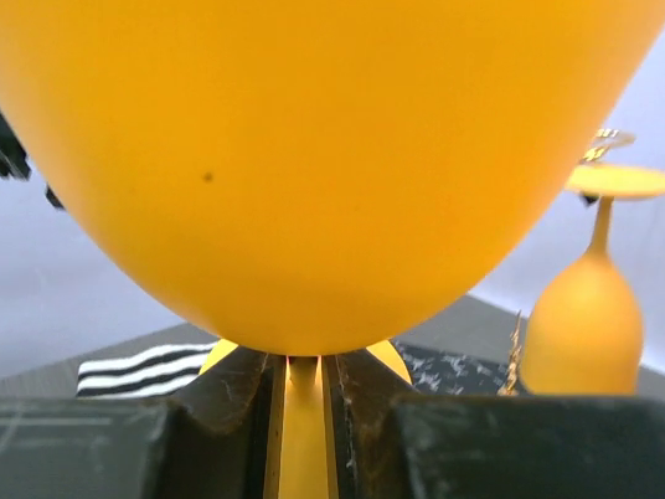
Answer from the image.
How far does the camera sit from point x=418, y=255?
6.9 cm
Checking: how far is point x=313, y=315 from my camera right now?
7.7 cm
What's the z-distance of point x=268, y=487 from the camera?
8.5 cm
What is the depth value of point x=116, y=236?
6.8 cm
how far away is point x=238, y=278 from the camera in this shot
6.9 cm
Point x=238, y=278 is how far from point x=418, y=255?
2.6 cm
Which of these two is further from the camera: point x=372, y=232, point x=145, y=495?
point x=372, y=232
